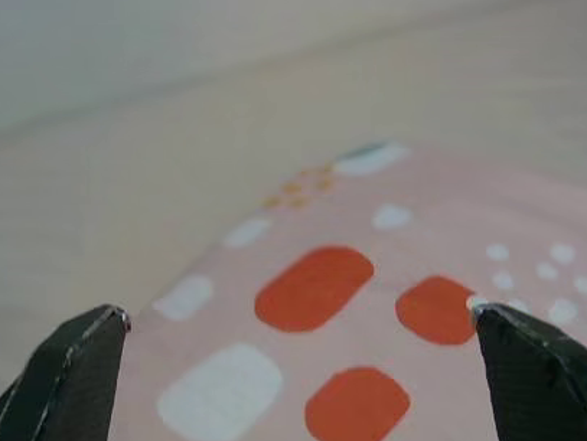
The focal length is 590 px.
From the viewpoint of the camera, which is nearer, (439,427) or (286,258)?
(439,427)

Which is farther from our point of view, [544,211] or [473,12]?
[473,12]

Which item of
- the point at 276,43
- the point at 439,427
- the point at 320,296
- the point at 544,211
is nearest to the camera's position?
the point at 439,427

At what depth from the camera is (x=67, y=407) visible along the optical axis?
0.075 metres

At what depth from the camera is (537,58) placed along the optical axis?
2.744 ft

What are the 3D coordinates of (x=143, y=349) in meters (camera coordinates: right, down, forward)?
(-0.078, 0.067, 0.295)

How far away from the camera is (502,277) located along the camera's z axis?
1.022ft

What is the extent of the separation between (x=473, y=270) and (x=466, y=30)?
67.2 cm

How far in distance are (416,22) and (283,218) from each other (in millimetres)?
631

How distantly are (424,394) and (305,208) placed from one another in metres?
0.156

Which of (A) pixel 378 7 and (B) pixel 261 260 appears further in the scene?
(A) pixel 378 7

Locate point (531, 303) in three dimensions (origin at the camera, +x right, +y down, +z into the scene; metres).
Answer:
(0.120, 0.042, 0.300)

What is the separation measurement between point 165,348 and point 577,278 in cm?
21.7

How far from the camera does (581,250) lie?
0.328 meters

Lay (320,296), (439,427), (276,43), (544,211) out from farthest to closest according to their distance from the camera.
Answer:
(276,43), (544,211), (320,296), (439,427)

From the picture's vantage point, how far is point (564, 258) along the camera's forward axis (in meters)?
0.323

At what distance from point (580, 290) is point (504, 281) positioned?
3.8cm

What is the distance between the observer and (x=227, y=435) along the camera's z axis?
246mm

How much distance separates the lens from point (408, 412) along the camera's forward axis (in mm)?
252

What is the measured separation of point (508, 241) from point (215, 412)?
0.618ft

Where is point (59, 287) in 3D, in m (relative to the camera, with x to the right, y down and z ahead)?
(-0.217, 0.062, 0.527)

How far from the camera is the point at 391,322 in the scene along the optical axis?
0.289 meters

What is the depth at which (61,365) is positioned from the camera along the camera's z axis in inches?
3.07
